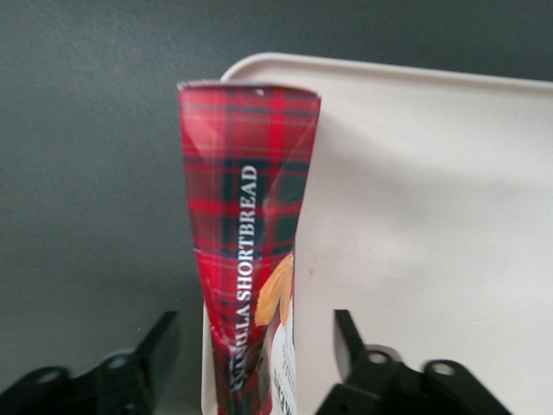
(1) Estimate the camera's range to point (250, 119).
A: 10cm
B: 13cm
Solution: A
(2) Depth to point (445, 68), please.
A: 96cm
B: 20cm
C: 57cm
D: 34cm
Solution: B
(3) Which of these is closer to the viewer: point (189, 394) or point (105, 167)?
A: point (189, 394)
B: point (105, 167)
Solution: B
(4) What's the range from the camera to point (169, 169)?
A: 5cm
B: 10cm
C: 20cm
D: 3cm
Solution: C
